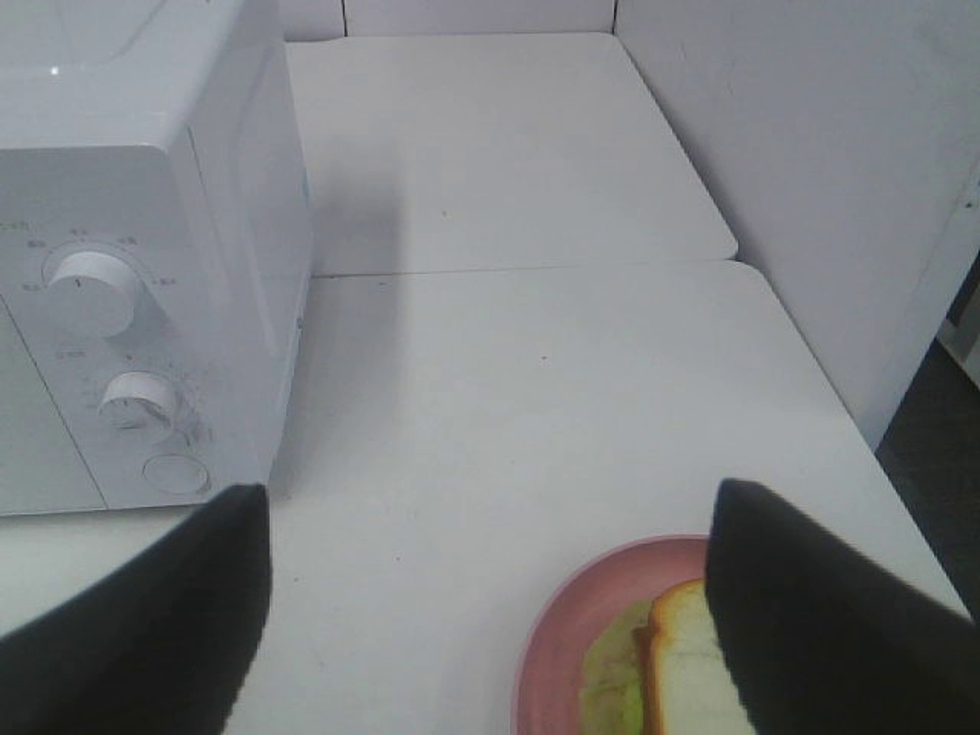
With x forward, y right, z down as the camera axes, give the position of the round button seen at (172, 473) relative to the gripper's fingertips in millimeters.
323, -183, 47
